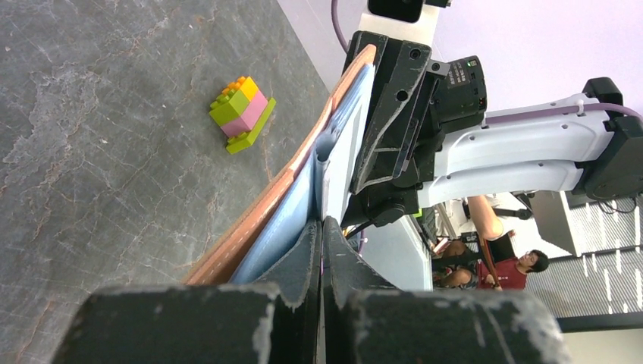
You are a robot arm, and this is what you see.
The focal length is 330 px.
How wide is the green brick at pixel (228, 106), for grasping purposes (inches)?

1.7 inches.

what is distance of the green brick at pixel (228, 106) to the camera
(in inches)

13.5 inches.

